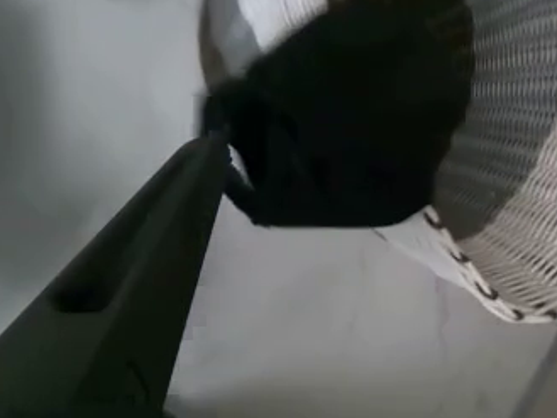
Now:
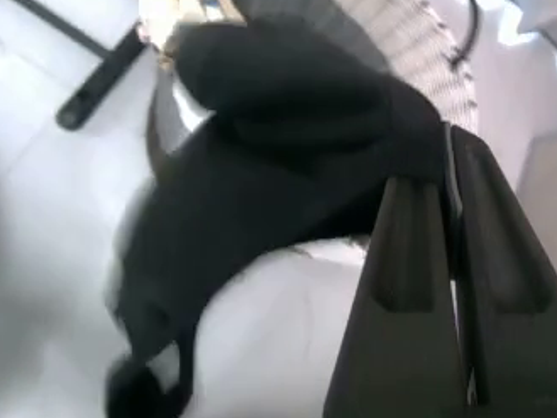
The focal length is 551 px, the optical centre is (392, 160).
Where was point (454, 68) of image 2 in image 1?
out of view
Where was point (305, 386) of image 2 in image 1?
[338, 364]
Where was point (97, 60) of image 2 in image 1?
out of view
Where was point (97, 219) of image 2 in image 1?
[121, 110]
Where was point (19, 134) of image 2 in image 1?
out of view
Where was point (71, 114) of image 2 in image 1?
out of view
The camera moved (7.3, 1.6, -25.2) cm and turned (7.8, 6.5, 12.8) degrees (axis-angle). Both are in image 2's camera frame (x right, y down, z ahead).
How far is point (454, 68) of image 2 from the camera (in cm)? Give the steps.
Match in image 1: out of view, so can't triangulate
Depth ~ 76.0 cm
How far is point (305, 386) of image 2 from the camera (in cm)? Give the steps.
Match in image 1: (338, 364)
Lens distortion: small
With the camera's turn undone = (338, 364) rotated by (-7.8, -6.5, -12.8) degrees = (328, 472)
Shift in y = 472 - 386 = 86 px
Pixels from centre = 472 - 160 = 312 px
Depth = (focal length * move down - pixels from centre * move ahead) / shift = (551 * 1.6 - 312 * (-25.2)) / 86 = (881.6 - (-7862.4)) / 86 = 8744 / 86 = 101.7 cm
